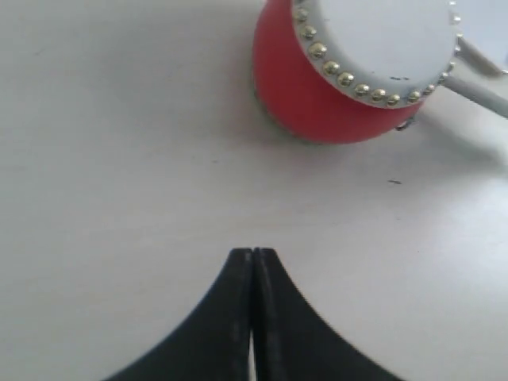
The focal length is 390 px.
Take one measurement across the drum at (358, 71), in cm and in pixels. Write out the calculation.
Physical size ≈ 13.2 cm
Edge pixels: (253, 71), (448, 71)
Size in the image = 448 − 253 = 195 px
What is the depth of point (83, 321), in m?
0.257
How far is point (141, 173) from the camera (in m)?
0.288
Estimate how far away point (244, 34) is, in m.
0.336
